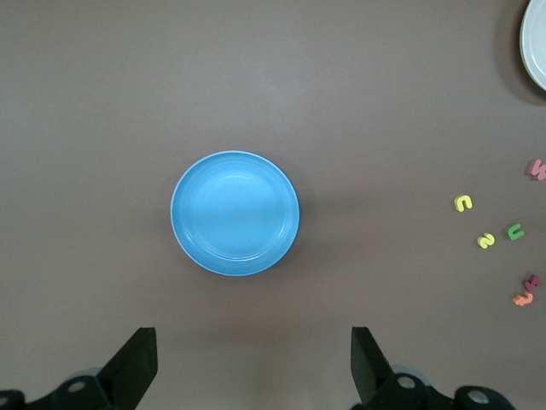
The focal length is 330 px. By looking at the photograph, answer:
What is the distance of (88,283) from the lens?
0.553 metres

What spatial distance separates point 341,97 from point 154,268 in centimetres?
40.7

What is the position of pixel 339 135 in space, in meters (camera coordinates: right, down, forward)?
(0.100, -0.114, 0.513)

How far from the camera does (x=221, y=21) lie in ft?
1.563

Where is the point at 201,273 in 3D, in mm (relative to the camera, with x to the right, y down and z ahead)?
(-124, 109, 554)

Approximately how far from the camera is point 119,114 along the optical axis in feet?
1.637

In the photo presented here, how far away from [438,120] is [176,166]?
0.415m

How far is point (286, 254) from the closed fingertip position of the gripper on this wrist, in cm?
38.8

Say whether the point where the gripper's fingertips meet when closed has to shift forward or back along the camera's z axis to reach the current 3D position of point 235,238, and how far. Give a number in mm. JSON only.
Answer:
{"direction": "forward", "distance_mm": 374}

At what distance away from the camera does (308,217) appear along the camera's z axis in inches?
21.20

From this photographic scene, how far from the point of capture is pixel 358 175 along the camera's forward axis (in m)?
0.526

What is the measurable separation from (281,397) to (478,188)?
0.503 m

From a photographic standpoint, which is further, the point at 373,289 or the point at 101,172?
the point at 373,289

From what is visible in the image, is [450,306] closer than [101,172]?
No

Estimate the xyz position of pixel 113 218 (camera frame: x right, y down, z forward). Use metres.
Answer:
(-0.263, 0.015, 0.532)

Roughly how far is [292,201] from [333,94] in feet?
0.570

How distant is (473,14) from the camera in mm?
482

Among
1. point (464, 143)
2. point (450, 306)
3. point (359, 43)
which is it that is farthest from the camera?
point (450, 306)

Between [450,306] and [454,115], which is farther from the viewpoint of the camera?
[450,306]

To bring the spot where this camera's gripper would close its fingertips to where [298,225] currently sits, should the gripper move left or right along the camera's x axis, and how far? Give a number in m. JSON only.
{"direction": "right", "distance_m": 0.046}

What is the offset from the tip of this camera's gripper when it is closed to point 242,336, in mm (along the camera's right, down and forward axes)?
(-47, 163, 415)

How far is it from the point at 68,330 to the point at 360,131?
596mm

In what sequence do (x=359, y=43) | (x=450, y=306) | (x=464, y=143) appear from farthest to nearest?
1. (x=450, y=306)
2. (x=464, y=143)
3. (x=359, y=43)

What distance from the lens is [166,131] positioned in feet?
1.660

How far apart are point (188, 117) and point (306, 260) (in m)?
0.295

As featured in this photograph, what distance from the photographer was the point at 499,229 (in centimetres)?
55.0

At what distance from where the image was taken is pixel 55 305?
559mm
